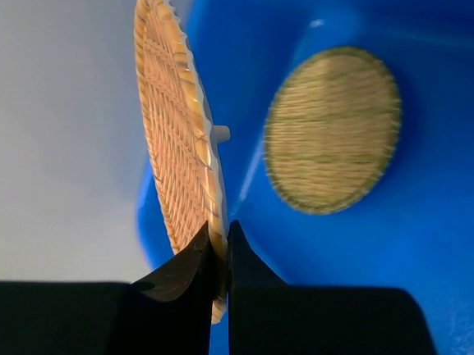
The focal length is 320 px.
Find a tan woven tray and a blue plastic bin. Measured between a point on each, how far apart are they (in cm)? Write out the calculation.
Tan woven tray: at (333, 127), depth ≈ 34.1 cm
Blue plastic bin: at (417, 234), depth ≈ 27.2 cm
Offset in the image plane ≈ 11.6 cm
Depth offset = 34.1 - 27.2 = 6.9 cm
Distance = √(offset in the image plane² + depth offset²) = √(11.6² + 6.9²) = 13.5 cm
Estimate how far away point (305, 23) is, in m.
0.38
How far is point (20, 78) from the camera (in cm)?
31.7
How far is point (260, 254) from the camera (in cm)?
43.6
